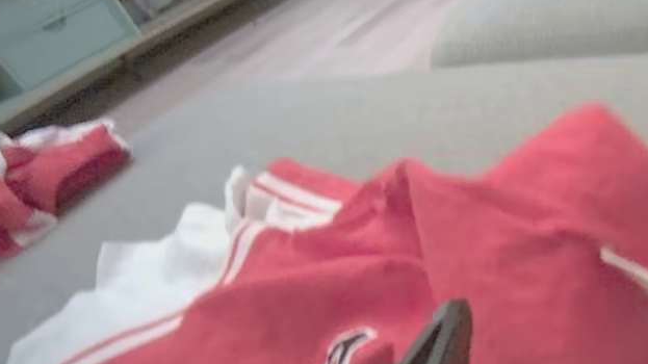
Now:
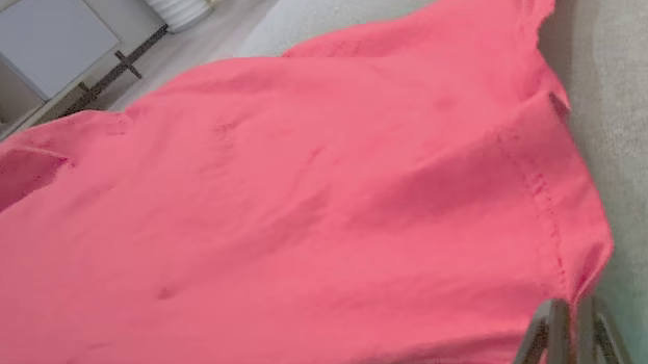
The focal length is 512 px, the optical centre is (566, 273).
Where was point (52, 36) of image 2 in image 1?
out of view
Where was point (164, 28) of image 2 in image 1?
out of view
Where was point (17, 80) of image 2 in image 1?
out of view
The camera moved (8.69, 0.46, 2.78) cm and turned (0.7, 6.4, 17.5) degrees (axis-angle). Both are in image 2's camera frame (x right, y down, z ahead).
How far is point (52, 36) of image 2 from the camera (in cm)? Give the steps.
In image 1: out of view, so can't triangulate
Depth by eye ≈ 200.3 cm
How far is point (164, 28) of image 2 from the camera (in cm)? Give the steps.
In image 1: out of view, so can't triangulate
Depth by eye ≈ 292.7 cm
